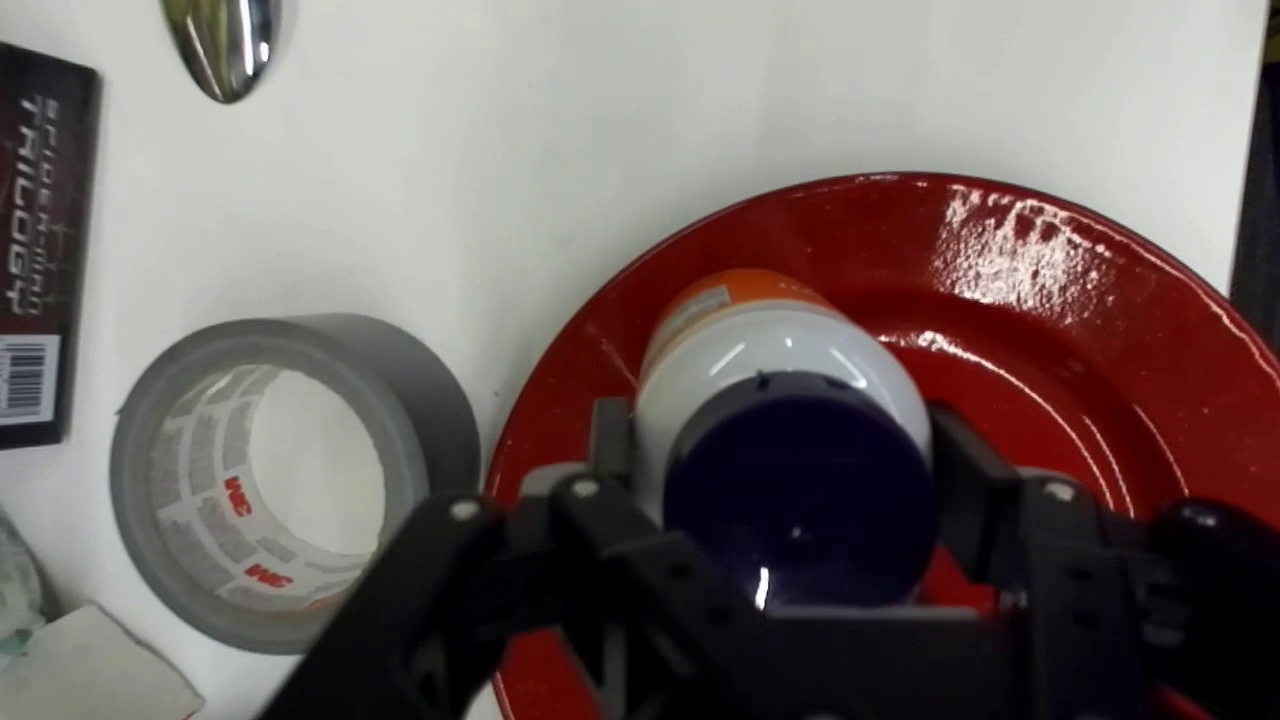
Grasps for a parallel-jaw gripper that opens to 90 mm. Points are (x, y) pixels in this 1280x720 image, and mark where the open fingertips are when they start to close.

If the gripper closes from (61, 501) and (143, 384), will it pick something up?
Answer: No

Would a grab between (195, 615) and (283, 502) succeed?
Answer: Yes

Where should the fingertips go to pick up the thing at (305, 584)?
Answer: [[227, 303], [277, 415]]

